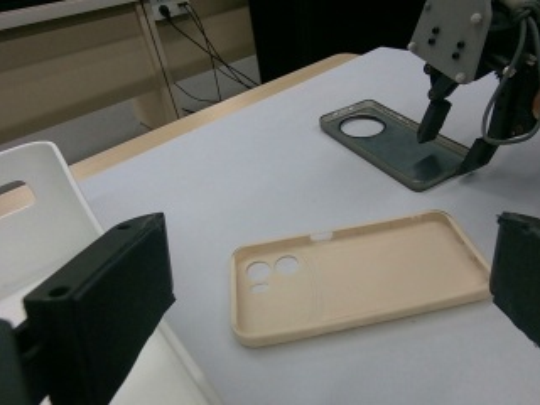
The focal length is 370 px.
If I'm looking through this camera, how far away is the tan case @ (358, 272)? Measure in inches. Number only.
9.9
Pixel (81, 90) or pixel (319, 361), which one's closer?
pixel (319, 361)
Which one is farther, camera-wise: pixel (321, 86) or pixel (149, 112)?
pixel (149, 112)
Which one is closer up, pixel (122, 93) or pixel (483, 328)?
pixel (483, 328)
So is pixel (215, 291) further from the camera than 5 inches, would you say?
yes
